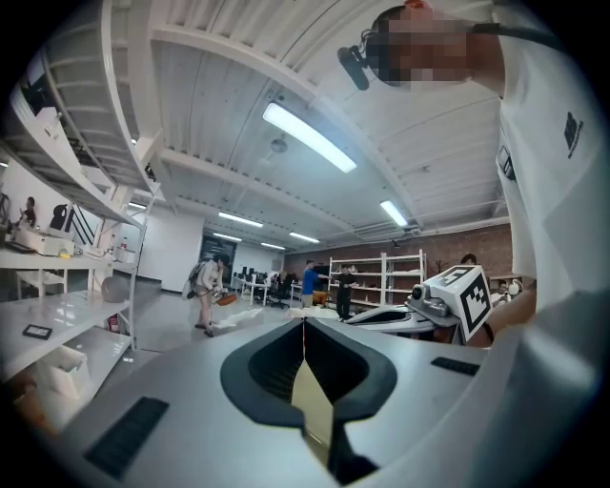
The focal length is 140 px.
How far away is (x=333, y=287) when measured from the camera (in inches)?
210.46

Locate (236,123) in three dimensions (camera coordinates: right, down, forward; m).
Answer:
(-0.912, -1.693, 1.499)

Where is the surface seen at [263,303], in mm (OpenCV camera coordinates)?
(-1492, 2072, 5036)

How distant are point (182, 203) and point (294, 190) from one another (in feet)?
11.74

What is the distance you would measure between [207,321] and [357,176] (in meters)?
3.78

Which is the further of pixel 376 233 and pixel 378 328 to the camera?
pixel 376 233

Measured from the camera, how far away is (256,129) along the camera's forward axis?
1614mm

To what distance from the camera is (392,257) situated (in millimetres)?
3813

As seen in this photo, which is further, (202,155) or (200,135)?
(202,155)

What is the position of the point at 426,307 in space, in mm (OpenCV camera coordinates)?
(160, 78, 147)

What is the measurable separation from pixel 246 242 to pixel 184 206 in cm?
268.0

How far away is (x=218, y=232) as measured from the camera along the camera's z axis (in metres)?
5.22

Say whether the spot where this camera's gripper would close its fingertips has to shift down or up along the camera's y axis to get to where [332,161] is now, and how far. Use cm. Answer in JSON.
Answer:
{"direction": "up", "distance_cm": 113.6}

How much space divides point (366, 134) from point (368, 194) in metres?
1.49

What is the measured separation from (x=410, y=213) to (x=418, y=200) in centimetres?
62.9

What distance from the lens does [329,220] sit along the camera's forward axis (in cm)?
407.0

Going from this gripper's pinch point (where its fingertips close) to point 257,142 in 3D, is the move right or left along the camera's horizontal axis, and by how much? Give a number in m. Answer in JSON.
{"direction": "left", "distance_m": 0.705}

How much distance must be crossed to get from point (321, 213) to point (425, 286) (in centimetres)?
383.7

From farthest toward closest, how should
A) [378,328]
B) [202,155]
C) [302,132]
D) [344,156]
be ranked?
[202,155]
[344,156]
[302,132]
[378,328]

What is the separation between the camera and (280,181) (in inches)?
109.84

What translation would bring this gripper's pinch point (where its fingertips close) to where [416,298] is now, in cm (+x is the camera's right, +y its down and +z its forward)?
(15.5, 2.1, 6.1)

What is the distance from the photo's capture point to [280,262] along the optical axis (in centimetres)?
618.5

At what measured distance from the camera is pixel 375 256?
4660 mm

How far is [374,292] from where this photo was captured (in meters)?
4.12

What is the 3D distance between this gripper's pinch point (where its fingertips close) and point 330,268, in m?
5.40

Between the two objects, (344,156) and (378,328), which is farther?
(344,156)

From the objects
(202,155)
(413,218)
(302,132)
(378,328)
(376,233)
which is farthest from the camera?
(376,233)
